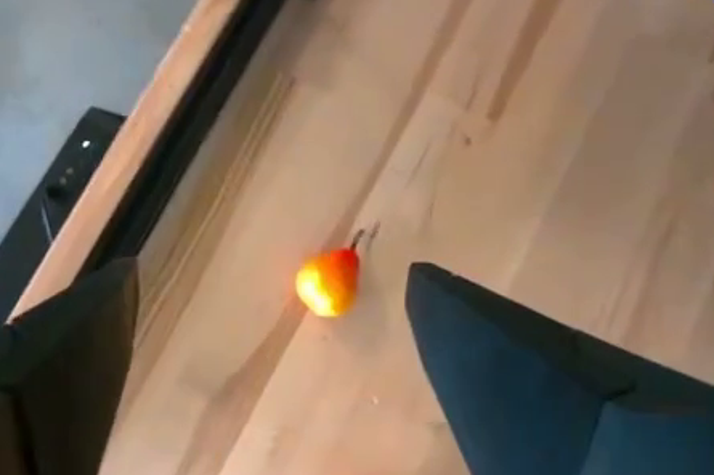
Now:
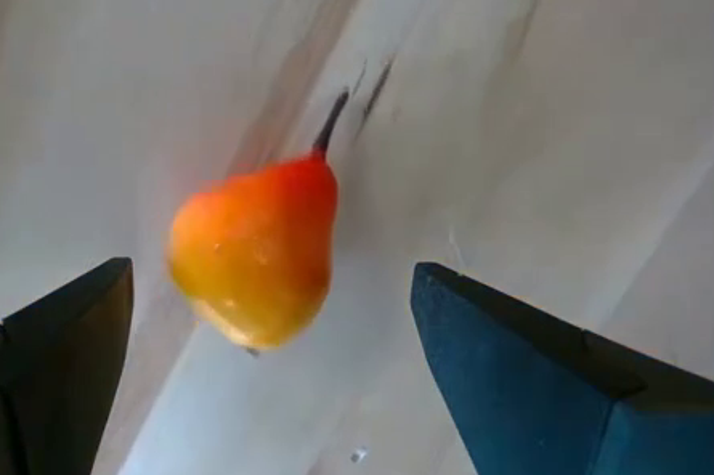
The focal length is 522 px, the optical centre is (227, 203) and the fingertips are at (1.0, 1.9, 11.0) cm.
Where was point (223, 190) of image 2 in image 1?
[317, 258]
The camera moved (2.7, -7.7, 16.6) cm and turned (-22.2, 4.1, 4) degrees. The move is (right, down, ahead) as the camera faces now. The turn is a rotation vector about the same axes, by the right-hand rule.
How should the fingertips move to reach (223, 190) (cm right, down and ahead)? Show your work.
Same point in image 1: (317, 258)
Lens distortion: small
With the camera's turn undone = (317, 258) rotated by (22.2, -4.1, -4) degrees = (278, 47)
Shift in y = 47 - 190 = -143 px
Pixels from centre = 47 - 203 = -156 px
Depth = (focal length * move down - pixels from centre * move ahead) / shift = (522 * (-7.7) - (-156) * 16.6) / (-143) = (-4019.4 - (-2589.6)) / (-143) = -1429.8 / (-143) = 10.0 cm
Right of the camera = (x - centre x) * depth / focal length = (223 - 227) * 10.0 / 522 = -0.1 cm
Down from the camera = (y - centre y) * depth / focal length = (190 - 203) * 10.0 / 522 = -0.2 cm
Offset = (right, down, depth) - fingertips = (-0.1, -0.2, 10.0) - (1.0, 1.9, 11.0) = (-1.1, -2.1, -1.0) cm
Would the fingertips close on that exact spot? no
